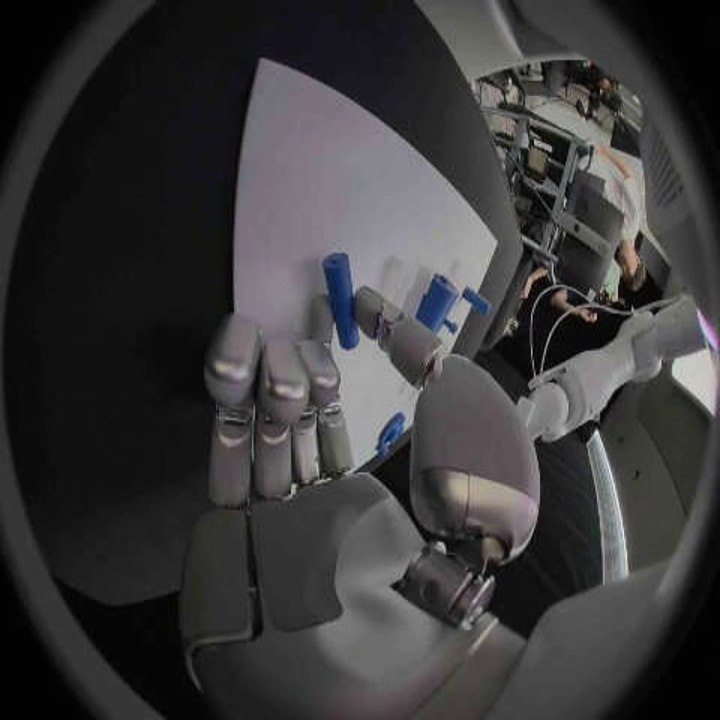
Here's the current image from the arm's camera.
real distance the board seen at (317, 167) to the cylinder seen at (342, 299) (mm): 59
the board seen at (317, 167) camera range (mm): 79
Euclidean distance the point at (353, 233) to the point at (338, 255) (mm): 21
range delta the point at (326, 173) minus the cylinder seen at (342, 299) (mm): -29
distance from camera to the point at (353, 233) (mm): 112
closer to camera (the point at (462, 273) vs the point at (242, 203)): point at (242, 203)
